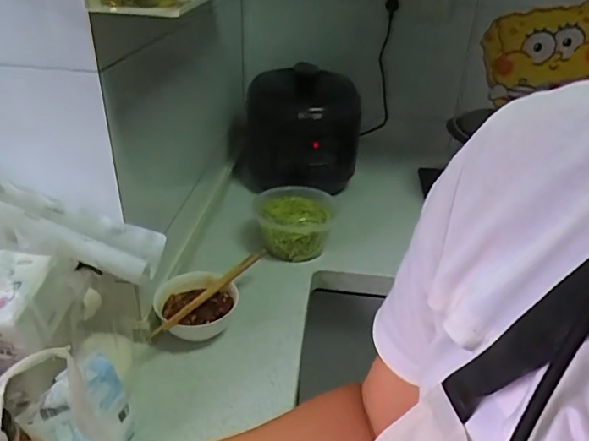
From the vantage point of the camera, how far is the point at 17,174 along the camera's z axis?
78.7 cm

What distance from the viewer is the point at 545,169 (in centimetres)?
22.1

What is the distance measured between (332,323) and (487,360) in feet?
2.696

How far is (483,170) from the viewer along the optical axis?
245 mm

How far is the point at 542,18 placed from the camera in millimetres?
1202

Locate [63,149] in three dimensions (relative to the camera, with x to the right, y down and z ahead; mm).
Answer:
(-358, -109, 762)

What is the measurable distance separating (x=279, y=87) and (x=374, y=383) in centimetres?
90.1

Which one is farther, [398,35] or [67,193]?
[398,35]

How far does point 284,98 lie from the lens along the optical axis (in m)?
1.150

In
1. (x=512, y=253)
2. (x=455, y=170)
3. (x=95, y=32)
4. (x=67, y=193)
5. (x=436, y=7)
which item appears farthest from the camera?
(x=436, y=7)

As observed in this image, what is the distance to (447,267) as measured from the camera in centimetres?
25.1

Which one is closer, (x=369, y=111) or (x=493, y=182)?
(x=493, y=182)

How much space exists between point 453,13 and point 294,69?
43.2cm

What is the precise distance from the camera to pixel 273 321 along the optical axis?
2.670 ft

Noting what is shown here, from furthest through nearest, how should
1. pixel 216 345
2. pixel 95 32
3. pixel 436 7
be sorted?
pixel 436 7, pixel 216 345, pixel 95 32

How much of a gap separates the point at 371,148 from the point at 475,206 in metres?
1.104

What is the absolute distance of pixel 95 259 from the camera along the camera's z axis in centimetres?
62.0

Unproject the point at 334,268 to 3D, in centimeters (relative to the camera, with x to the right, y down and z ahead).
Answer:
(7.8, 9.3, 95.6)

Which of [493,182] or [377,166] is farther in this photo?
[377,166]

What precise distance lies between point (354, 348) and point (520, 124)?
83.4cm

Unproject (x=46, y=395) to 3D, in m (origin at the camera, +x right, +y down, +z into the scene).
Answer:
(-0.260, 0.185, 0.519)

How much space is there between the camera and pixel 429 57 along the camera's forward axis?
1.275m

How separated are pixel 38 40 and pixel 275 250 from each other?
57.0cm
